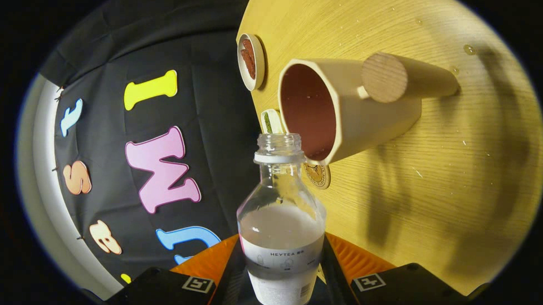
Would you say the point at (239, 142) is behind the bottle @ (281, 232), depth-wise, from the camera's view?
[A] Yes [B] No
A

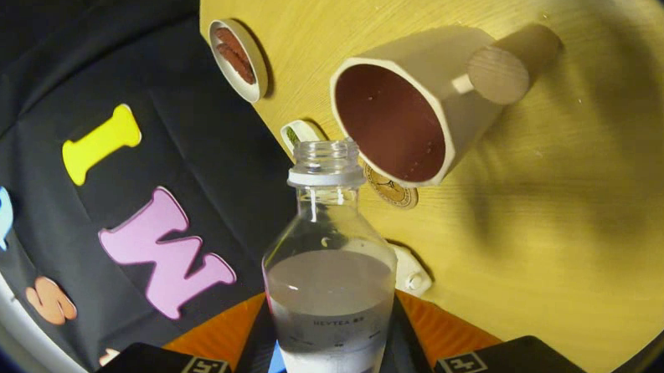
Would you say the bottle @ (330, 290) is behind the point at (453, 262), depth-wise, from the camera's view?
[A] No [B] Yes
A

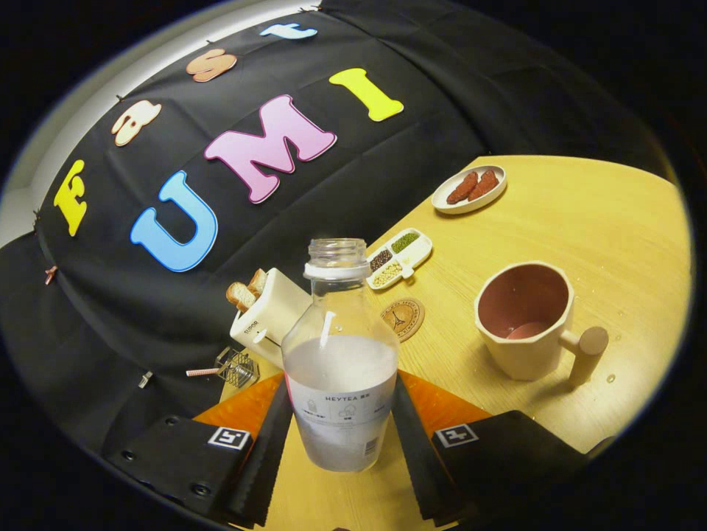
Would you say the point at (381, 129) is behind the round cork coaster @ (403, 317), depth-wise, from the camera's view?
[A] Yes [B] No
A

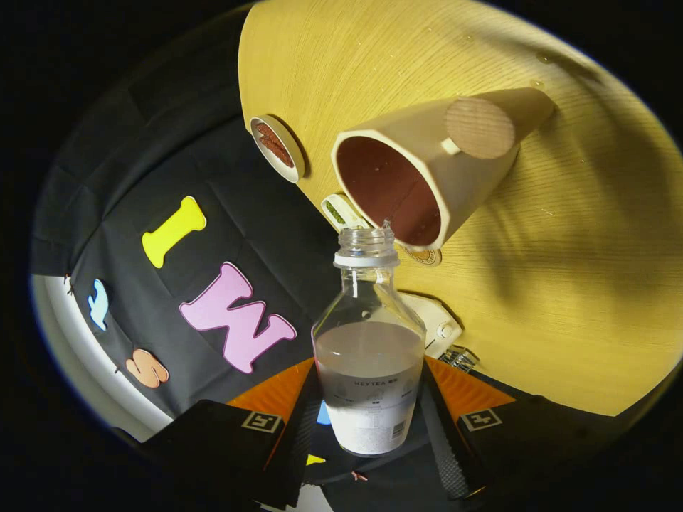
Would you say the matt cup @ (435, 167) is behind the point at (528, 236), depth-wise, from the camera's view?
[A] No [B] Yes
A

